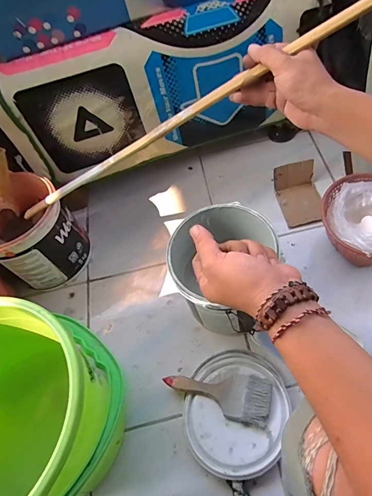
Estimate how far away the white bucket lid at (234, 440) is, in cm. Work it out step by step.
Edges: (236, 349), (236, 481)
Physical size parallel to the image plane ≈ 21.6 cm
Size in the image = 481 - 349 = 132 px
Focal length ≈ 340 px
Depth = focal length · physical size / size in the image = 340 · 21.6 / 132 = 55.6 cm
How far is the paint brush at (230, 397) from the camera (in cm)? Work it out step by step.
Edges: (162, 378), (271, 405)
Physical size parallel to the image plane ≈ 18.4 cm
Size in the image = √((271 - 162)² + (405 - 378)²) = 112 px
Depth = focal length · physical size / size in the image = 340 · 18.4 / 112 = 55.9 cm
